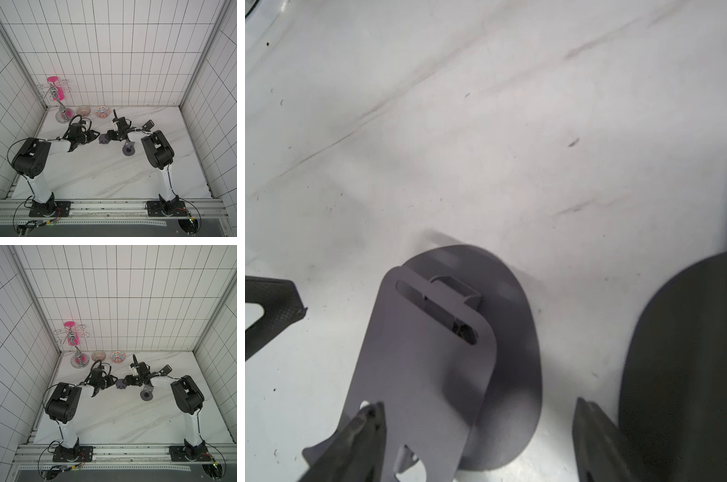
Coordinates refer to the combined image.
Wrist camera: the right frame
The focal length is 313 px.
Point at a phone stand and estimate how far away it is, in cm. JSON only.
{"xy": [428, 375], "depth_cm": 11.2}
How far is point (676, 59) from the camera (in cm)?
9.4
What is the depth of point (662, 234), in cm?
9.2
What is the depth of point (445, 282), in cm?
13.0
